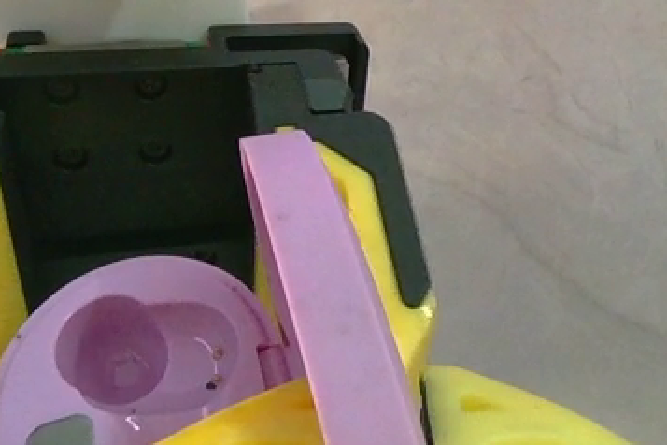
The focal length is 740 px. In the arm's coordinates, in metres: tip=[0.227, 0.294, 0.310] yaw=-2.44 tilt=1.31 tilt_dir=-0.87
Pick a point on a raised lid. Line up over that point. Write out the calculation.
Raised lid: pixel (324, 296)
Going straight down, the gripper lands at: (393, 406)
Gap right in the image ≈ -0.007 m
Gap up in the image ≈ -0.004 m
Image right, in the arm's axes = (cos(yaw), sin(yaw)) = (cos(-2.44), sin(-2.44)) = (-0.764, -0.645)
Image up, in the arm's axes = (-sin(yaw), cos(yaw)) = (0.645, -0.764)
Move = gap right × image right + gap up × image up = -0.007 × (-0.764, -0.645) + (-0.004) × (0.645, -0.764) = (0.003, 0.008) m
Target = tip + move = (0.227, 0.294) + (0.003, 0.008) = (0.230, 0.302) m
Distance to move = √(0.003² + 0.008²) = 0.009 m
Lined up before the move (within 0.02 m)? 0.009 < 0.02, so yes
